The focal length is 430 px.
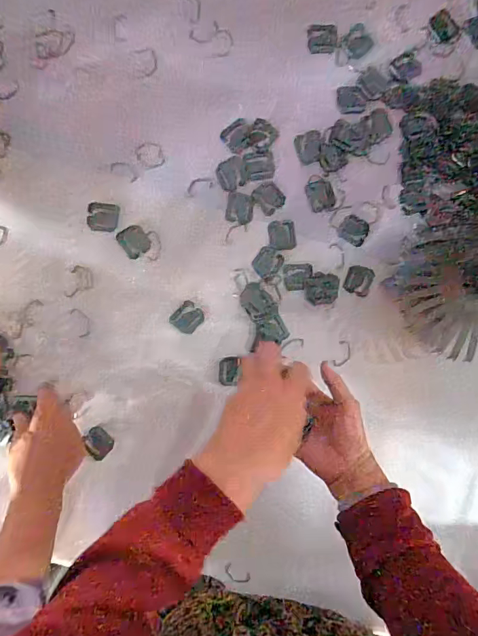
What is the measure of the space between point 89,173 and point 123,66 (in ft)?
0.466

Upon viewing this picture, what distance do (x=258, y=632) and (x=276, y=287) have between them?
0.402 m

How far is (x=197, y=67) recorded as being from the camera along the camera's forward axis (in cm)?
55.5

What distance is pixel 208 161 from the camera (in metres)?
0.561

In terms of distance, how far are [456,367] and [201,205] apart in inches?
15.50

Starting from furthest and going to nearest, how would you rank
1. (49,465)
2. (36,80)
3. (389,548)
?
(36,80) → (49,465) → (389,548)

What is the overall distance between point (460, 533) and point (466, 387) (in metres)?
0.204

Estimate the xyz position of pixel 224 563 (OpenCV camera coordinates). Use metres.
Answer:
(-0.020, 0.331, 0.583)

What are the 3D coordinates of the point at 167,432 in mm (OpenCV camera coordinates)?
(-94, 150, 568)

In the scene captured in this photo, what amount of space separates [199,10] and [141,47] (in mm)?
87

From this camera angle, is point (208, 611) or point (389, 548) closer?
point (389, 548)

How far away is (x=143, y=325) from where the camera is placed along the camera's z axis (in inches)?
22.53

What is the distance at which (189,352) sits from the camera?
0.576 meters

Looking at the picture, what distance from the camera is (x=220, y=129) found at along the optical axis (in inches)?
22.09

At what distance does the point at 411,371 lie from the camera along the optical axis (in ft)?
1.883

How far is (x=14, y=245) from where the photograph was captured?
0.546 m

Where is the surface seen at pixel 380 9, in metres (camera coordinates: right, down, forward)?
(0.185, -0.405, 0.568)

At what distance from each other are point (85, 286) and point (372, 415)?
41.8cm

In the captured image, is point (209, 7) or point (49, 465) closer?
point (49, 465)

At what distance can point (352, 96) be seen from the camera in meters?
0.575

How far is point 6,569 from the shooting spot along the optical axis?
0.421 metres

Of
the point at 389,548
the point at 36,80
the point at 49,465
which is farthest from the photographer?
the point at 36,80

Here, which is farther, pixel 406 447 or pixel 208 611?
pixel 406 447
